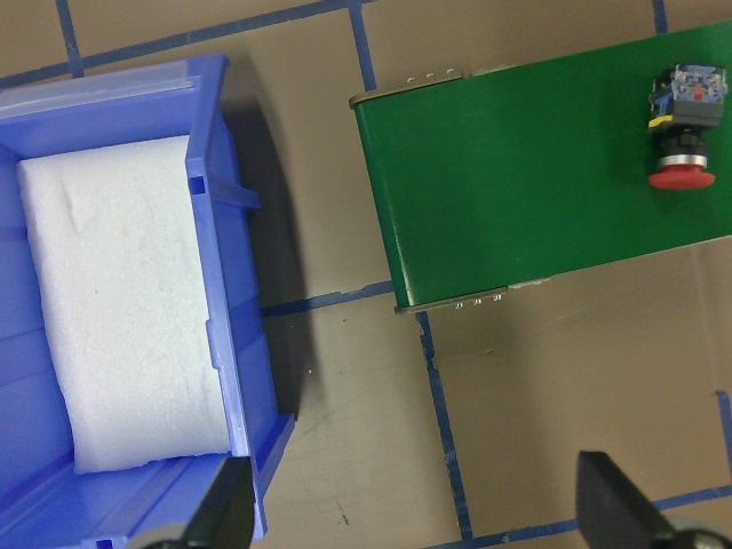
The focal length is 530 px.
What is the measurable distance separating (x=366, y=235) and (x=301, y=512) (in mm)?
247

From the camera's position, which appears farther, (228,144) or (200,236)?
(228,144)

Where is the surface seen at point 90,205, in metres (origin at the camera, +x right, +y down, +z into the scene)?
(-0.221, -0.057, 0.421)

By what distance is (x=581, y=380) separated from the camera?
17.77 inches

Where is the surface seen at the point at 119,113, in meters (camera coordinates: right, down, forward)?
(-0.184, -0.120, 0.391)

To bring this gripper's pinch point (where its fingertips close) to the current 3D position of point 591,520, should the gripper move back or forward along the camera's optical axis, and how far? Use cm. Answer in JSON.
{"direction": "back", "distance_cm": 2.6}

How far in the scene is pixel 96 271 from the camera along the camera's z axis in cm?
42.3

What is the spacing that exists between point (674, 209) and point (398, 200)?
194 mm

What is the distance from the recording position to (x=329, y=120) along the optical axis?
44.1 cm

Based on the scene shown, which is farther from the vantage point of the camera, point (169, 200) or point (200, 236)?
point (169, 200)

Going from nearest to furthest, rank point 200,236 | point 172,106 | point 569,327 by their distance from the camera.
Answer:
1. point 200,236
2. point 172,106
3. point 569,327

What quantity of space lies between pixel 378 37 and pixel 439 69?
57mm

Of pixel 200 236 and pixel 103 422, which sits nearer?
pixel 200 236

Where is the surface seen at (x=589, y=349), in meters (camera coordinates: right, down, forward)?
(0.187, 0.062, 0.450)

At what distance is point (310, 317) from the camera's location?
451 millimetres

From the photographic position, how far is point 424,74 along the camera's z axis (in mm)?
439

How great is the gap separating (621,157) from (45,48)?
0.47 meters

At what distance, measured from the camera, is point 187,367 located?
0.43 meters

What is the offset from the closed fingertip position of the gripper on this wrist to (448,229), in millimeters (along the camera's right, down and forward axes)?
(44, -91, 215)

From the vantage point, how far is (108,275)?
0.42 metres

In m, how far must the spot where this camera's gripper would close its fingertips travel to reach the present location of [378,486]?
0.32

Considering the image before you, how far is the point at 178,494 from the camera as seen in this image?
0.38 meters

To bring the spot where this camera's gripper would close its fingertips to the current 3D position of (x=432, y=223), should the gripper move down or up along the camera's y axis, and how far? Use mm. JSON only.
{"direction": "up", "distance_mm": 95}

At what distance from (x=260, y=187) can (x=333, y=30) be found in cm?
14.2

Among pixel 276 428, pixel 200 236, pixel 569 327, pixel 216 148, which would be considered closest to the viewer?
pixel 200 236

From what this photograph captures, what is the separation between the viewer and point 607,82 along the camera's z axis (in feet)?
1.22

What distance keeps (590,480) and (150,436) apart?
38.1cm
